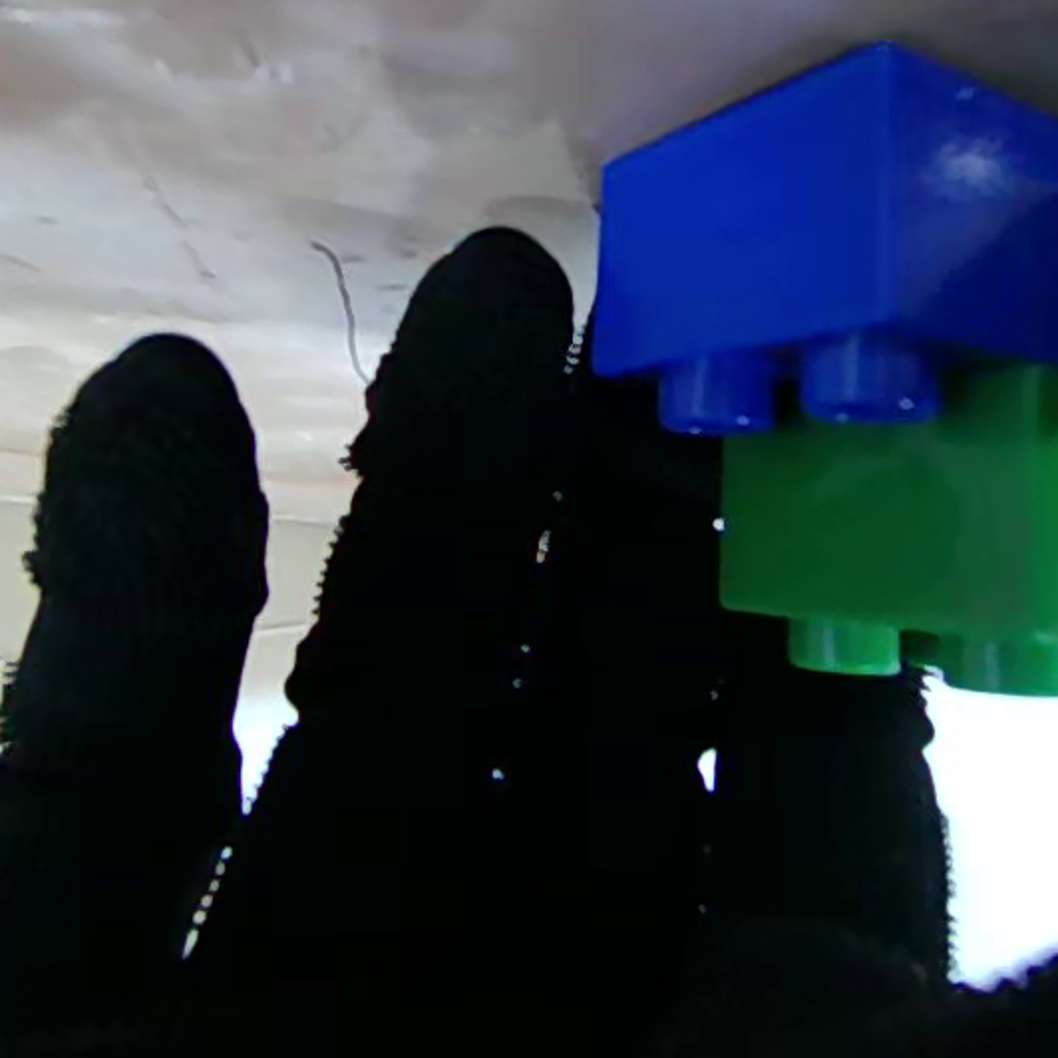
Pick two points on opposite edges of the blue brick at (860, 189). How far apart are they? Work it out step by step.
Physical size ~ 2.4 cm
Opposite edges: (851, 52), (877, 421)
Size in pixels = sqrt((877 - 851)**2 + (421 - 52)**2) = 370 px
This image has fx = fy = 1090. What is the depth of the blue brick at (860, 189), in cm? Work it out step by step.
Distance = focal length * physical size / size in pixels = 1090 * 2.4 / 370 = 7.1 cm
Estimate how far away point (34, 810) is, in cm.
9.2
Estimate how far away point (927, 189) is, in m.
0.070
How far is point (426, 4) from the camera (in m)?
0.075
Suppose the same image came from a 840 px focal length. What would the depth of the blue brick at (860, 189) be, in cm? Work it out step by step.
Distance = focal length * physical size / size in pixels = 840 * 2.4 / 370 = 5.4 cm
